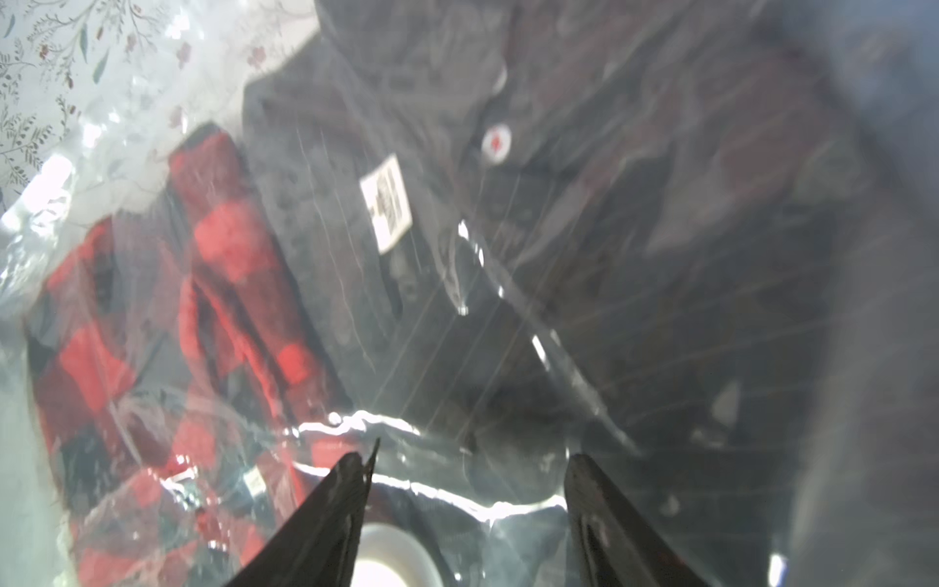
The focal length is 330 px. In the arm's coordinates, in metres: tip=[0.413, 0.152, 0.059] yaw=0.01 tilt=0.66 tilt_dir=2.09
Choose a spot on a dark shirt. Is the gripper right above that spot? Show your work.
Dark shirt: at (609, 203)
Going straight down, the gripper lands at: (504, 431)
Error right in the picture ≈ 0.042 m
Error up in the picture ≈ 0.084 m
Picture right, in the arm's axes = (cos(yaw), sin(yaw)) = (cos(0.01), sin(0.01)) = (1.000, 0.010)
Picture up, in the arm's axes = (-sin(yaw), cos(yaw)) = (-0.010, 1.000)
Move = error right × picture right + error up × picture up = 0.042 × (1.000, 0.010) + 0.084 × (-0.010, 1.000) = (0.041, 0.084) m
Goal = tip + move = (0.413, 0.152) + (0.041, 0.084) = (0.454, 0.236) m
Distance to move = √(0.041² + 0.084²) = 0.093 m
Lined up (within 0.02 m)? 0.093 ≥ 0.02, so no
